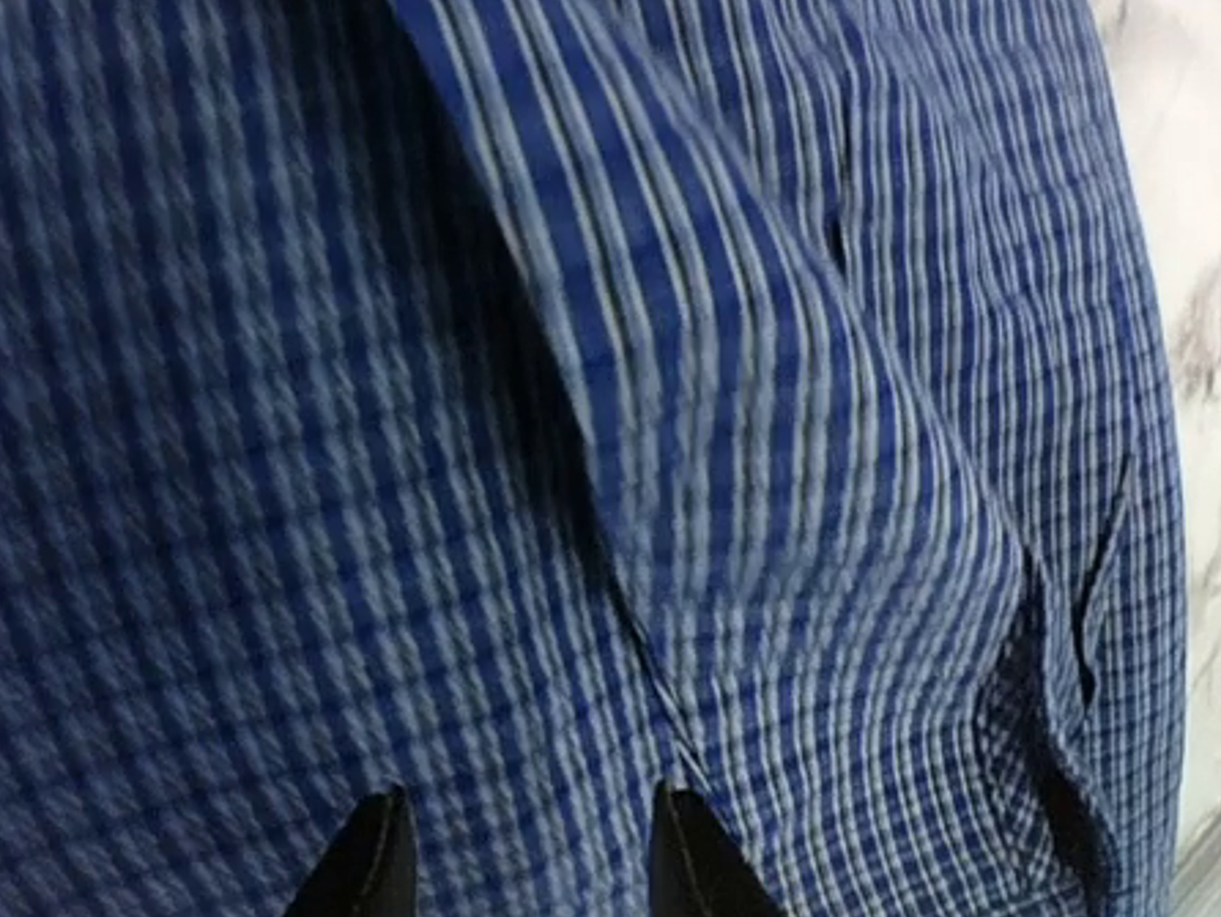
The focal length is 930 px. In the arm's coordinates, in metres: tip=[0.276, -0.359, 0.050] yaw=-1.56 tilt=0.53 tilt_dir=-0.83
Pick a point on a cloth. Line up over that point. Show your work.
Cloth: pixel (370, 234)
Where the gripper would land: (449, 731)
Error right in the picture ≈ -0.007 m
Error up in the picture ≈ 0.066 m
Picture right, in the arm's axes = (cos(yaw), sin(yaw)) = (cos(-1.56), sin(-1.56)) = (0.011, -1.000)
Picture up, in the arm's axes = (-sin(yaw), cos(yaw)) = (1.000, 0.011)
Move = error right * picture right + error up * picture up = -0.007 * (0.011, -1.000) + 0.066 * (1.000, 0.011) = (0.066, 0.008) m
Goal = tip + move = (0.276, -0.359) + (0.066, 0.008) = (0.342, -0.351) m
Length of the move = sqrt(0.066^2 + 0.008^2) = 0.066 m
Lined up before the move (within 0.02 m)? 0.066 >= 0.02, so no
